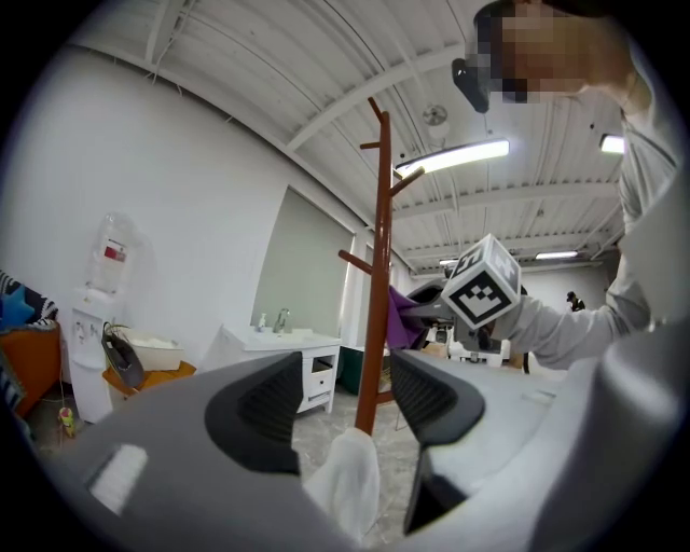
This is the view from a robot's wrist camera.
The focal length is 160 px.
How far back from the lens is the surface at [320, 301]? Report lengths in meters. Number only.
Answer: 2.09
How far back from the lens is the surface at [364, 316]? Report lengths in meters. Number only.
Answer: 2.84
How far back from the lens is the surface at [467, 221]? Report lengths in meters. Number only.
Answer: 2.45
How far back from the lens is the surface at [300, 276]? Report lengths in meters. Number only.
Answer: 1.85
